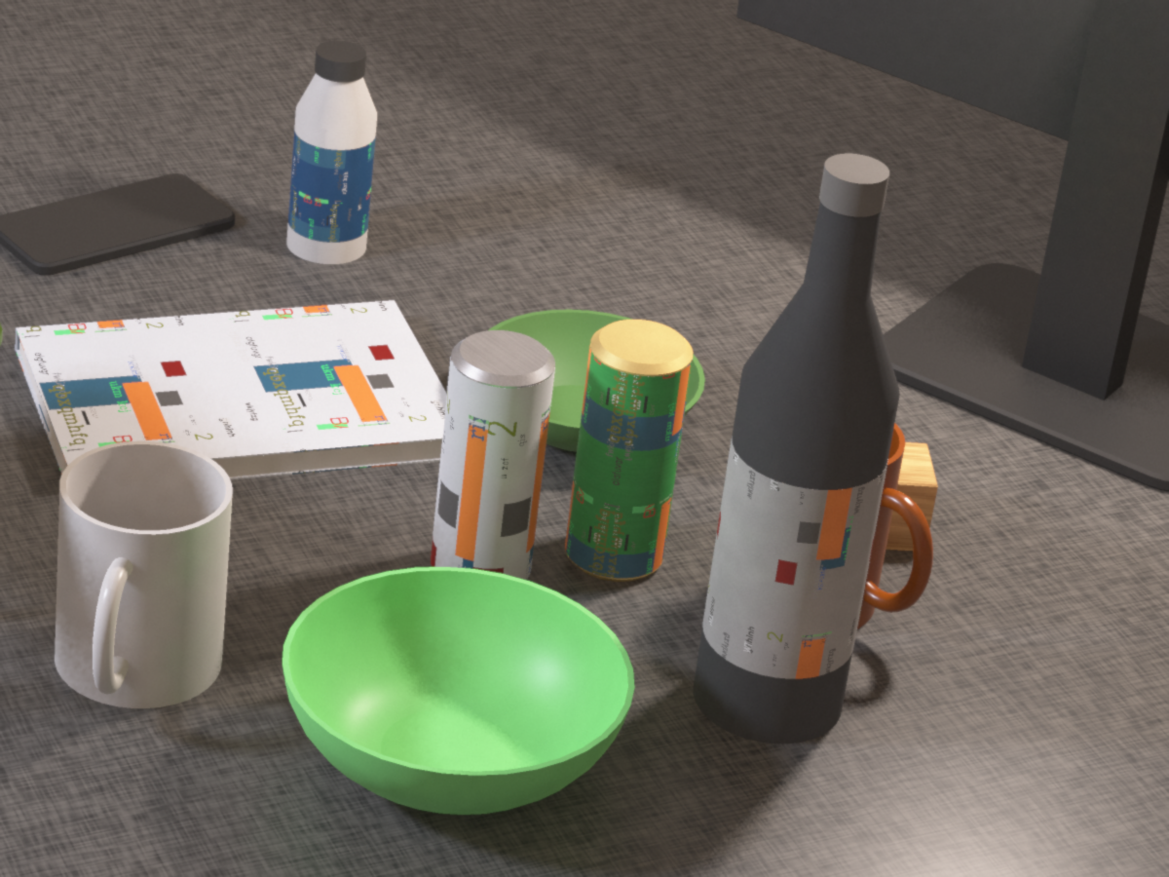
The book located at (243, 388) vs the bottle located at (803, 485): is the first one farther from the camera?
A. No
B. Yes
B.
What is the true 3D distance from the book located at (243, 388) to the bottle located at (803, 485)?
A. 0.41 m
B. 0.28 m
A.
What's the distance from my viewpoint to the spot at (106, 631)?
A. 1.54 m
B. 4.74 m
C. 2.70 m
D. 0.88 m
A.
Depth of the can located at (627, 449) from the viewer?
A. 1.04 m
B. 1.70 m
B.
How far away does the spot at (35, 390) sit from the point where this was shot?
A. 1.84 m
B. 0.44 m
C. 0.22 m
D. 0.90 m
A.
If I'm looking through this camera, how far away is the spot at (678, 433)?
A. 5.95 m
B. 0.92 m
C. 3.19 m
D. 1.71 m
D.
